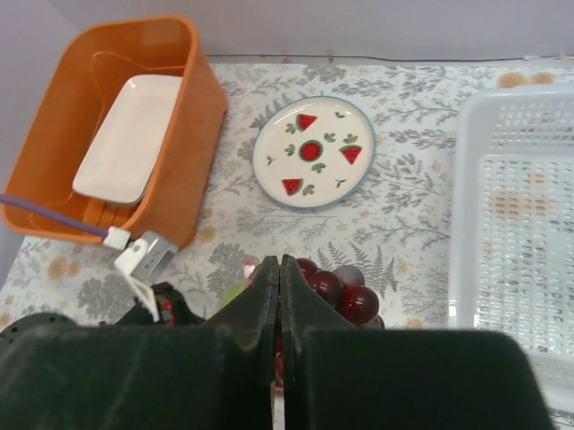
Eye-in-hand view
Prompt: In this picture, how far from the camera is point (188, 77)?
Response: approximately 52.4 centimeters

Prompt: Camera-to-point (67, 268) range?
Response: approximately 68.5 centimeters

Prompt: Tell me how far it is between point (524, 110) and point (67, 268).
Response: approximately 78.4 centimeters

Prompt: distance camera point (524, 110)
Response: approximately 46.2 centimeters

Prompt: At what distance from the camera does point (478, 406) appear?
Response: approximately 3.0 centimeters

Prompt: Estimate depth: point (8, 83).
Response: approximately 70.4 centimeters

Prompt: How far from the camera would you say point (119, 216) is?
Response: approximately 66.5 centimeters

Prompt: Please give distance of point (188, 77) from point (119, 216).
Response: approximately 29.4 centimeters

